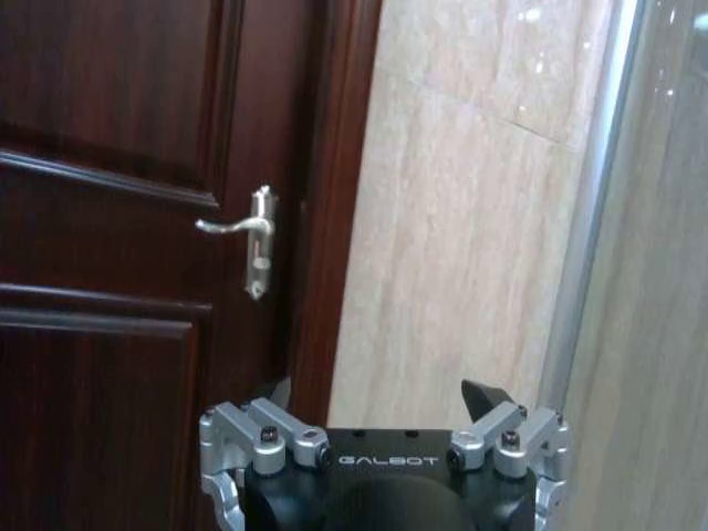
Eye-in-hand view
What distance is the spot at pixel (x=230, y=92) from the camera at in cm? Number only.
55.8
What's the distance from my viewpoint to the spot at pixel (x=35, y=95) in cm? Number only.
47.5
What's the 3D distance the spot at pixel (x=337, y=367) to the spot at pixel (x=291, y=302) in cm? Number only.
11.1
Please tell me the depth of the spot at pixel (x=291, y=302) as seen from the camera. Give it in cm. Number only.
56.6
